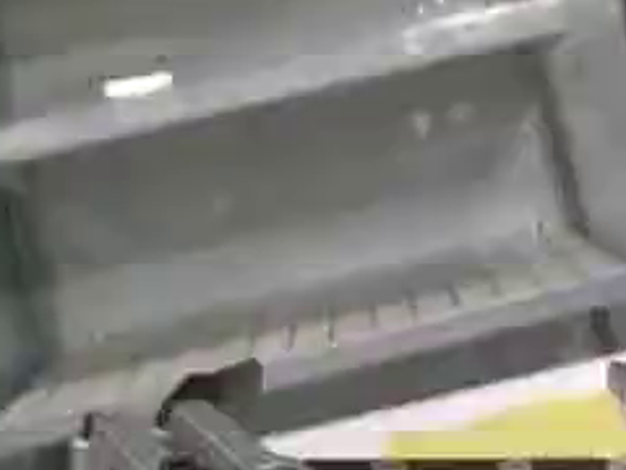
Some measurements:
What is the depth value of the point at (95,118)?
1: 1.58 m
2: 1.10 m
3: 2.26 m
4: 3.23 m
2

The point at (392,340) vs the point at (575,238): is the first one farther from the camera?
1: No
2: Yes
1

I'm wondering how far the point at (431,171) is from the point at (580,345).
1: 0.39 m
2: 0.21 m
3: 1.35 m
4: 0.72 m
1

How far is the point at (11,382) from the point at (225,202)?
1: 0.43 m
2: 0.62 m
1

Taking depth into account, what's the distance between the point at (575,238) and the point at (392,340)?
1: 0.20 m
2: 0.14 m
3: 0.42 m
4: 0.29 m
3

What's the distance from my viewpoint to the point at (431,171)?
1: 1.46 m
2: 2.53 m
1

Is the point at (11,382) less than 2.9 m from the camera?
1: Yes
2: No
1

